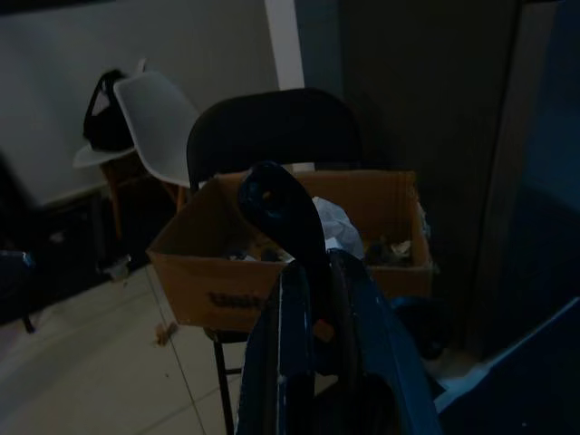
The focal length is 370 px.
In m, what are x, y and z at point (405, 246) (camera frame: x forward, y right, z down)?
(0.702, 0.221, 0.068)

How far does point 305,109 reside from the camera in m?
0.85

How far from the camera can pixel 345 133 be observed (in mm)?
840

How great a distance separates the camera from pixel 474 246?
2.532 ft

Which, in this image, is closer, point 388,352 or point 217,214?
point 388,352

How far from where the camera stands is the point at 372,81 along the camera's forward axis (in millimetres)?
865

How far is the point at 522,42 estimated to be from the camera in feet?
1.87

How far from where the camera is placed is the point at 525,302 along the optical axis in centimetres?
85.6

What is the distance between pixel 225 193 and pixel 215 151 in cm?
9.9

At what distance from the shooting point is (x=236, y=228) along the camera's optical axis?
841 millimetres

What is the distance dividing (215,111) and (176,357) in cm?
70.7

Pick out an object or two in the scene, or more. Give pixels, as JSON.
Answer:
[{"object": "white chair", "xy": [159, 114]}]

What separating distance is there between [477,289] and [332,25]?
2.251 ft

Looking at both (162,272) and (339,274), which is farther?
(162,272)

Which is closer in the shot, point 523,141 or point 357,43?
point 523,141

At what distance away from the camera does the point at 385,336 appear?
0.237 feet

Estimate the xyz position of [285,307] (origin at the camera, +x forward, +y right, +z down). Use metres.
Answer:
(0.081, -0.001, 0.021)
